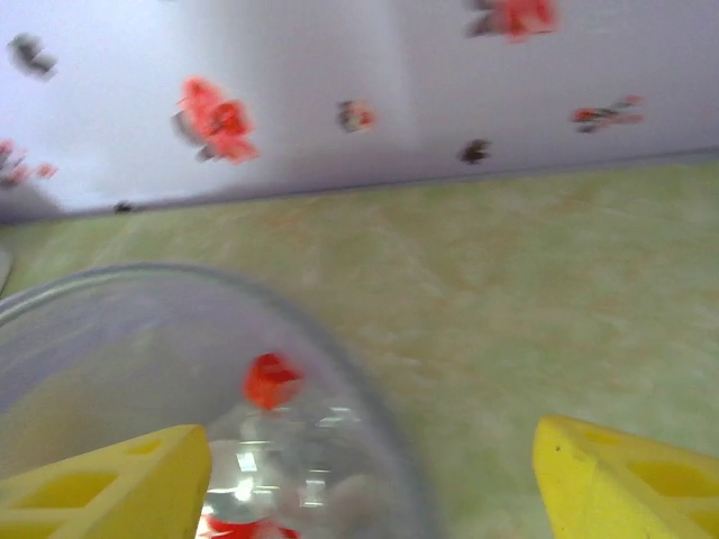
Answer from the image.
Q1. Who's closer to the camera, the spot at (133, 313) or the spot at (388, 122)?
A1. the spot at (133, 313)

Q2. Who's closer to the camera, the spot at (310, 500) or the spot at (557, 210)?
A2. the spot at (310, 500)

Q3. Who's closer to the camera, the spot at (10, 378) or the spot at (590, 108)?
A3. the spot at (10, 378)

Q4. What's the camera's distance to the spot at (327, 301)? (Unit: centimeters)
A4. 48.2cm

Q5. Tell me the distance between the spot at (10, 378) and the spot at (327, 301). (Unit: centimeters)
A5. 31.7cm

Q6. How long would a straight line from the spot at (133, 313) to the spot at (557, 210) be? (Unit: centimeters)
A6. 43.5cm

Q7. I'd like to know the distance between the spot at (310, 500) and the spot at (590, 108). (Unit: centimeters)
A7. 45.3cm

